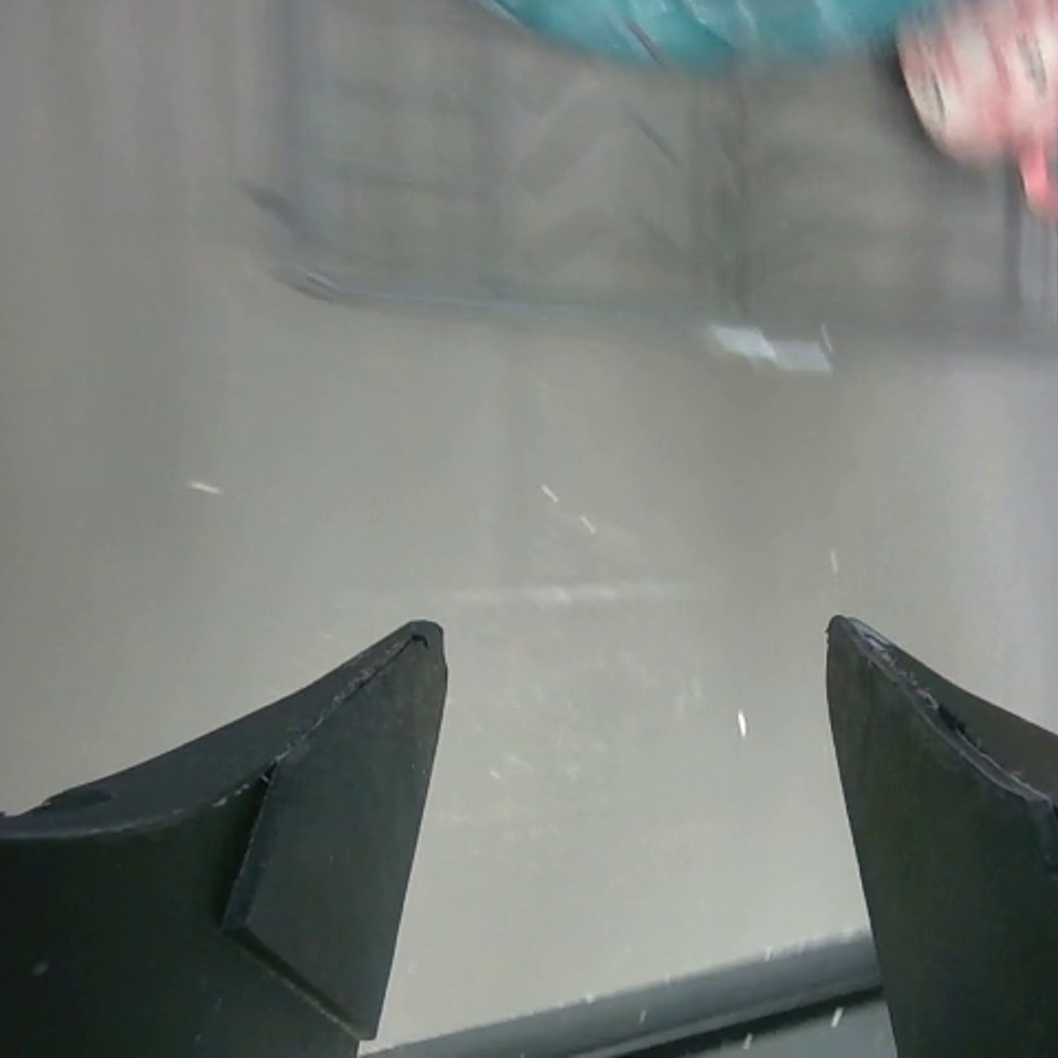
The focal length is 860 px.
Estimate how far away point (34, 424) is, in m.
0.28
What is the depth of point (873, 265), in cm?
41.5
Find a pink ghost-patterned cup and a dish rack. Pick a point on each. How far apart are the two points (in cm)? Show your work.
Pink ghost-patterned cup: pixel (1008, 76), depth ≈ 34.9 cm
Dish rack: pixel (479, 166), depth ≈ 33.5 cm
Gap in the image plane ≈ 21.8 cm
Depth gap = 34.9 − 33.5 = 1.4 cm
Straight-line distance = √(gap in the image plane² + depth gap²) = √(21.8² + 1.4²) = 21.8 cm
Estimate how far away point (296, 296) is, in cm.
31.2
